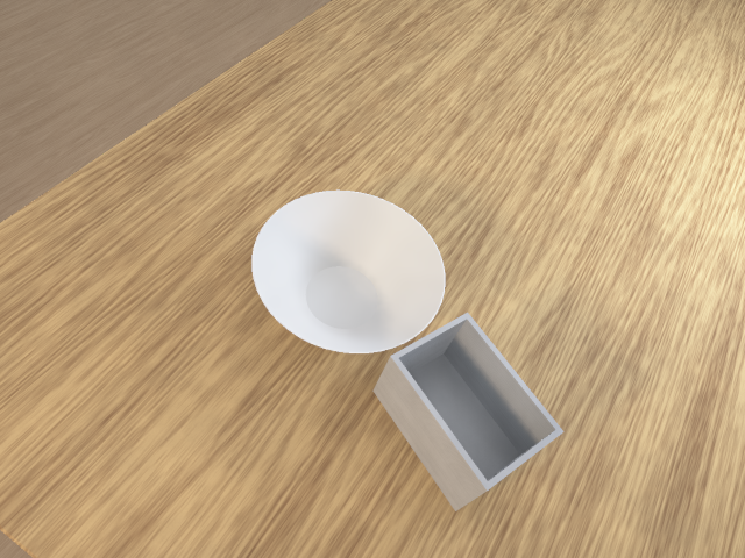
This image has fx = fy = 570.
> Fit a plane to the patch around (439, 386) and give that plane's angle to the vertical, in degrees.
90 deg
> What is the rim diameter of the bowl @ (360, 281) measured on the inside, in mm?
161 mm
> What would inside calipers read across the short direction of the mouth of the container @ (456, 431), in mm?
69 mm
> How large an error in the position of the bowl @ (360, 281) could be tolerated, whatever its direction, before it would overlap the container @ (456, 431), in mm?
6 mm
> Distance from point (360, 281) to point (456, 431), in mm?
160 mm
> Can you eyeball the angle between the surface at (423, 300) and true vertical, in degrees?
41 deg
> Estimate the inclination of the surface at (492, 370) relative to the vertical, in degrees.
0 deg
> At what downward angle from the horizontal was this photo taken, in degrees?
55 deg
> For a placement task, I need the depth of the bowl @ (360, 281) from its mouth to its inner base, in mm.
52 mm
